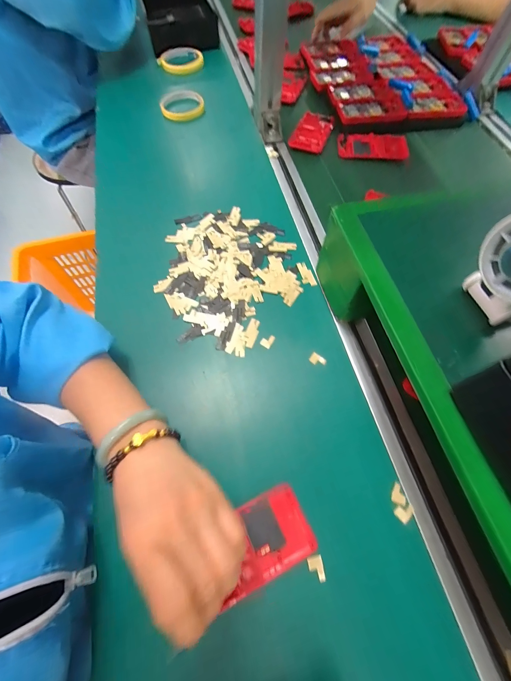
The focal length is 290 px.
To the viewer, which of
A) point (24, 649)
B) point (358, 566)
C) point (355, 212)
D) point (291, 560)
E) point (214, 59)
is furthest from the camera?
point (214, 59)

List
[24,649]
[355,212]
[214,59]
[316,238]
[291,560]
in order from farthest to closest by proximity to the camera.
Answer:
[214,59], [316,238], [355,212], [291,560], [24,649]

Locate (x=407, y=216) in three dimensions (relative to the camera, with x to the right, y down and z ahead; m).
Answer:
(0.163, -0.132, 0.312)

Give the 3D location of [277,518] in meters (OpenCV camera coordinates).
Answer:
(0.021, 0.168, 0.275)

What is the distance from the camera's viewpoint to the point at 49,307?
0.297 meters

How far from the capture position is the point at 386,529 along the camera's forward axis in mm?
377

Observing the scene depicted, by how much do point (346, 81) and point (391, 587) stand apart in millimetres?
836

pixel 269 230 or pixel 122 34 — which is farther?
pixel 122 34

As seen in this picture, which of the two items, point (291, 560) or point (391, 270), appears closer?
point (291, 560)

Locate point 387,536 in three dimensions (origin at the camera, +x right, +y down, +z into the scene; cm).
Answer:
(16.9, 25.1, 37.3)

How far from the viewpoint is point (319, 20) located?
0.639 metres

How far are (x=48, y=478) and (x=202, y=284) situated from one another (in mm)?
265

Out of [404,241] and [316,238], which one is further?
[316,238]

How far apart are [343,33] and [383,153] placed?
402 millimetres

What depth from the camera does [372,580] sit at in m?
0.352

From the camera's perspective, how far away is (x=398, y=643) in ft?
1.005

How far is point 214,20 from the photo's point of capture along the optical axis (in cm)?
59.1

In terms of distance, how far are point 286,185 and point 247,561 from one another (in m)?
0.514

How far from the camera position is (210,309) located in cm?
38.3

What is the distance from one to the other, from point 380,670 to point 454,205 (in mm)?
490

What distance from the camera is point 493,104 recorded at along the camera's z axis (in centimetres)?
57.8

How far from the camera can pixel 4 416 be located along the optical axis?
0.231m

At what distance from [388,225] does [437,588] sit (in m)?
0.405
